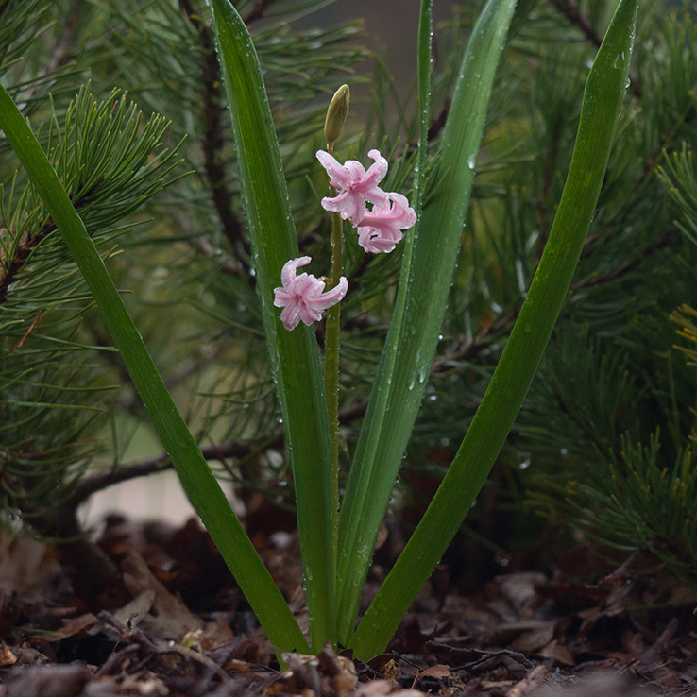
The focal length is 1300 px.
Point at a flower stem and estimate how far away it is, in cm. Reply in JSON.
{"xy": [332, 365], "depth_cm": 48.0}
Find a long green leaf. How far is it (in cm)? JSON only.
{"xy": [521, 335], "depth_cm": 46.1}
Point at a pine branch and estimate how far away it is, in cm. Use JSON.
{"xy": [207, 93], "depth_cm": 57.6}
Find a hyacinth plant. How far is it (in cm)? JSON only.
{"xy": [318, 301], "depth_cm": 45.1}
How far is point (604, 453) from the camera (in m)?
0.572
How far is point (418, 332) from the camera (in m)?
0.495
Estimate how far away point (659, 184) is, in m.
0.593
